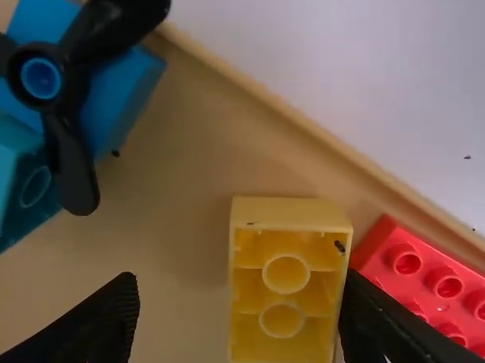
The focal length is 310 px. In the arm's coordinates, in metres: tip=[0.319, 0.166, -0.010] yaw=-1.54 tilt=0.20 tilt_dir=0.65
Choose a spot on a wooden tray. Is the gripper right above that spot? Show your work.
Wooden tray: at (186, 171)
Going straight down, the gripper lands at: (237, 287)
Error right in the picture: about -0.018 m
Error up in the picture: about 0.032 m
Picture right, in the arm's axes = (cos(yaw), sin(yaw)) = (cos(-1.54), sin(-1.54)) = (0.031, -1.000)
Picture up, in the arm's axes = (-sin(yaw), cos(yaw)) = (1.000, 0.031)
Move = error right * picture right + error up * picture up = -0.018 * (0.031, -1.000) + 0.032 * (1.000, 0.031) = (0.031, 0.019) m
New position = tip + move = (0.319, 0.166) + (0.031, 0.019) = (0.350, 0.185) m
Distance to move = sqrt(0.031^2 + 0.019^2) = 0.036 m
Lined up (within 0.02 m)? 0.036 >= 0.02, so no
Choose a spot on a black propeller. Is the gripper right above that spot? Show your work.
Black propeller: at (77, 124)
Going straight down, the gripper lands at: (237, 287)
Error right in the picture: about -0.039 m
Error up in the picture: about 0.050 m
Picture right, in the arm's axes = (cos(yaw), sin(yaw)) = (cos(-1.54), sin(-1.54)) = (0.031, -1.000)
Picture up, in the arm's axes = (-sin(yaw), cos(yaw)) = (1.000, 0.031)
Move = error right * picture right + error up * picture up = -0.039 * (0.031, -1.000) + 0.050 * (1.000, 0.031) = (0.049, 0.041) m
New position = tip + move = (0.319, 0.166) + (0.049, 0.041) = (0.368, 0.207) m
Distance to move = sqrt(0.049^2 + 0.041^2) = 0.064 m
Lined up (within 0.02 m)? 0.064 >= 0.02, so no
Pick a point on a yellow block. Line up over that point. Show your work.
Yellow block: at (284, 279)
Going straight down, the gripper lands at: (237, 287)
Error right in the picture: about 0.014 m
Error up in the picture: about 0.008 m
Picture right, in the arm's axes = (cos(yaw), sin(yaw)) = (cos(-1.54), sin(-1.54)) = (0.031, -1.000)
Picture up, in the arm's axes = (-sin(yaw), cos(yaw)) = (1.000, 0.031)
Move = error right * picture right + error up * picture up = 0.014 * (0.031, -1.000) + 0.008 * (1.000, 0.031) = (0.008, -0.014) m
New position = tip + move = (0.319, 0.166) + (0.008, -0.014) = (0.327, 0.152) m
Distance to move = sqrt(0.008^2 + (-0.014)^2) = 0.016 m
Lined up before moving (within 0.02 m)? 0.016 < 0.02, so yes
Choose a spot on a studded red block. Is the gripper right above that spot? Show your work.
Studded red block: at (434, 279)
Going straight down, the gripper lands at: (237, 287)
Error right in the picture: about 0.063 m
Error up in the picture: about -0.001 m
Picture right, in the arm's axes = (cos(yaw), sin(yaw)) = (cos(-1.54), sin(-1.54)) = (0.031, -1.000)
Picture up, in the arm's axes = (-sin(yaw), cos(yaw)) = (1.000, 0.031)
Move = error right * picture right + error up * picture up = 0.063 * (0.031, -1.000) + (-0.001) * (1.000, 0.031) = (0.001, -0.063) m
New position = tip + move = (0.319, 0.166) + (0.001, -0.063) = (0.320, 0.103) m
Distance to move = sqrt(0.001^2 + (-0.063)^2) = 0.063 m
Lined up (within 0.02 m)? 0.063 >= 0.02, so no
